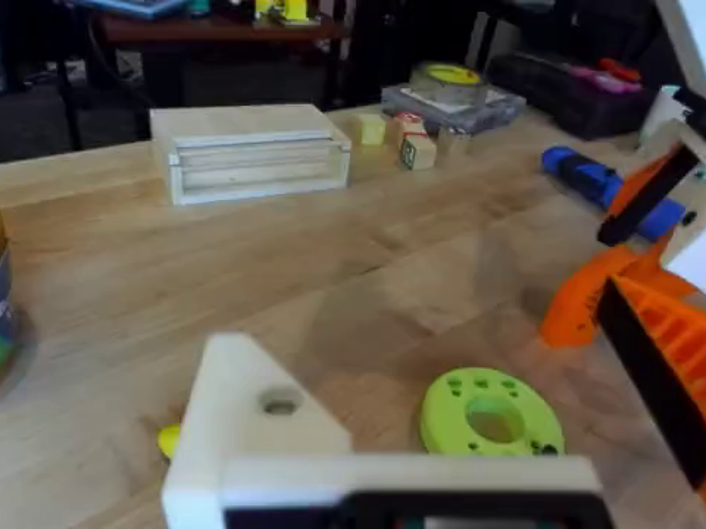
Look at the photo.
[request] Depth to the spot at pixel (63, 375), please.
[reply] Roughly 34.0 cm
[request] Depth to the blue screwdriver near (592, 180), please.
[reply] Roughly 62.6 cm
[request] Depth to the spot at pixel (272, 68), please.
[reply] Roughly 345.6 cm
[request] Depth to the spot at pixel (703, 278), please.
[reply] Roughly 29.7 cm
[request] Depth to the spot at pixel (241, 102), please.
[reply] Roughly 292.8 cm
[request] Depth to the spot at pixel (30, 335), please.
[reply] Roughly 36.2 cm
